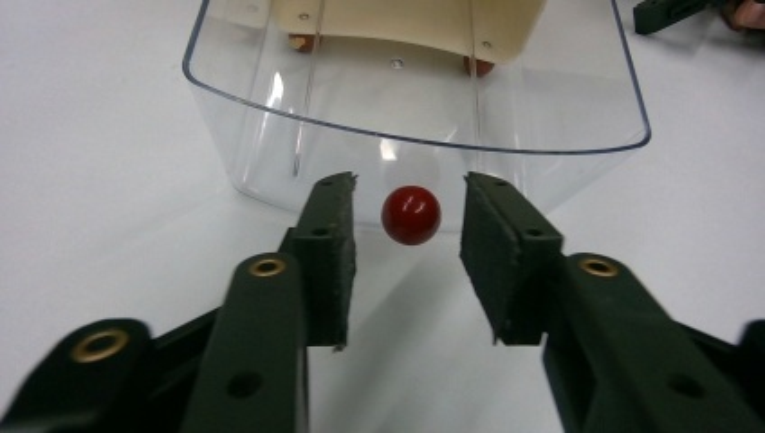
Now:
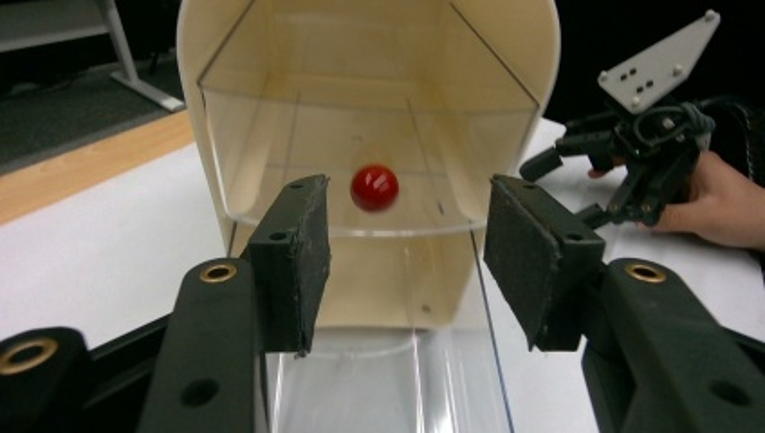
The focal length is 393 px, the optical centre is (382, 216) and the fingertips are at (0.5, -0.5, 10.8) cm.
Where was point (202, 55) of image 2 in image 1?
out of view
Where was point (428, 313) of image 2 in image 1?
[490, 48]
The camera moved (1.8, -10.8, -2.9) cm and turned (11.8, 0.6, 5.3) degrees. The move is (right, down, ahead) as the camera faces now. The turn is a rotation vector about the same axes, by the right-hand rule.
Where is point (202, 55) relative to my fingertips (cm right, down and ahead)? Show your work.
Match in image 1: out of view, so can't triangulate
Depth by eye ≈ 13.5 cm
Right of the camera = (x - centre x) × depth / focal length = (202 - 382) × 13.5 / 393 = -6.2 cm
Down from the camera = (y - centre y) × depth / focal length = (55 - 216) × 13.5 / 393 = -5.5 cm
From the fingertips = (right, down, depth) - fingertips = (-6.2, -5.5, 13.5) - (0.5, -0.5, 10.8) = (-6.7, -5.0, 2.7) cm
Is that point where the fingertips would close? no
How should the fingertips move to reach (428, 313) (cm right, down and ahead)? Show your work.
Match in image 1: (490, 48)
Lens distortion: small
With the camera's turn undone = (490, 48) rotated by (-11.8, -0.6, -5.3) degrees = (467, 129)
Disparity in y = 129 - 313 = -184 px
Pixels from centre = 129 - 216 = -87 px
Depth = (focal length × move down - pixels from centre × move ahead) / disparity = (393 × (-10.8) - (-87) × (-2.9)) / (-184) = (-4244.4 - 252.3) / (-184) = -4496.7 / (-184) = 24.4 cm
Right of the camera = (x - centre x) × depth / focal length = (428 - 382) × 24.4 / 393 = 2.9 cm
Down from the camera = (y - centre y) × depth / focal length = (313 - 216) × 24.4 / 393 = 6.0 cm
From the fingertips = (right, down, depth) - fingertips = (2.9, 6.0, 24.4) - (0.5, -0.5, 10.8) = (2.4, 6.5, 13.6) cm
Is that point where the fingertips would close? no
